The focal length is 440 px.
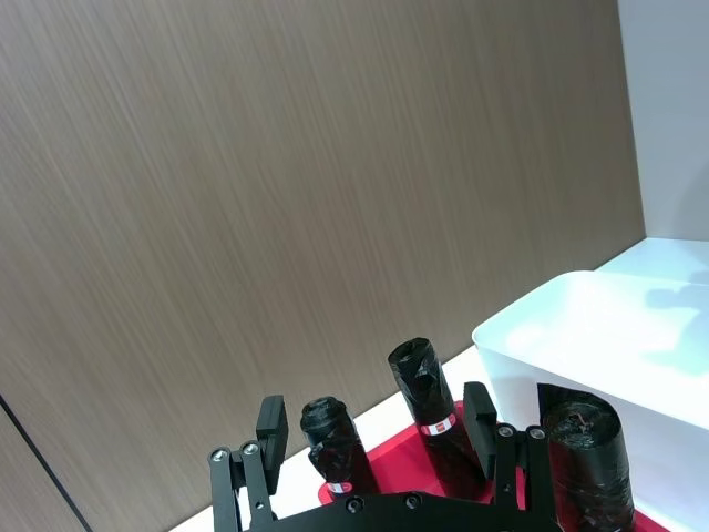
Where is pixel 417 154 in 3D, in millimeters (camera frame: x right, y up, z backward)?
(84, 148, -607)

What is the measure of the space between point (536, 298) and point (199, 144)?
43.8 centimetres

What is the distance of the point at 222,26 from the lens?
0.479 meters

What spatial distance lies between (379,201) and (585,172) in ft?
1.360

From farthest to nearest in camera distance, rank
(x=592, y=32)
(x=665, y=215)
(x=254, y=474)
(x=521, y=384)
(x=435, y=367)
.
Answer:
1. (x=665, y=215)
2. (x=592, y=32)
3. (x=521, y=384)
4. (x=435, y=367)
5. (x=254, y=474)

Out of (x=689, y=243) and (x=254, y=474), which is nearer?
(x=254, y=474)

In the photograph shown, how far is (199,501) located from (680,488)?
496 mm

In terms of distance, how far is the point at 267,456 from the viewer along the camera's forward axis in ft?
0.520

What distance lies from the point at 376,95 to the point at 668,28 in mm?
524

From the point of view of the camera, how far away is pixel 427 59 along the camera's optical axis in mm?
596

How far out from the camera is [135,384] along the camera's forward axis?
1.584 feet

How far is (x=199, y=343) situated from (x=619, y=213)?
2.505ft

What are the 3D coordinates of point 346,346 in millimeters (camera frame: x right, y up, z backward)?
(-14, -116, -593)

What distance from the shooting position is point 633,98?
30.77 inches

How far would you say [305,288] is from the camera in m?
0.558

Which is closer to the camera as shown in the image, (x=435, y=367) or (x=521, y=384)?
(x=435, y=367)

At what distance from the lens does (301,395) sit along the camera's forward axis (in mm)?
573

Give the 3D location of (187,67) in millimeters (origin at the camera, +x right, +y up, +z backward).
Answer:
(-183, 210, -469)

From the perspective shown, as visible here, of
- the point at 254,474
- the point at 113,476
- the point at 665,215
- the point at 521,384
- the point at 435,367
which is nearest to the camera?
the point at 254,474

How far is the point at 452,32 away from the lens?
1.997 ft

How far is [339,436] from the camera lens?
357 millimetres

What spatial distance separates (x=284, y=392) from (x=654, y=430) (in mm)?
399

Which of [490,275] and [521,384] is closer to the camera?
[521,384]
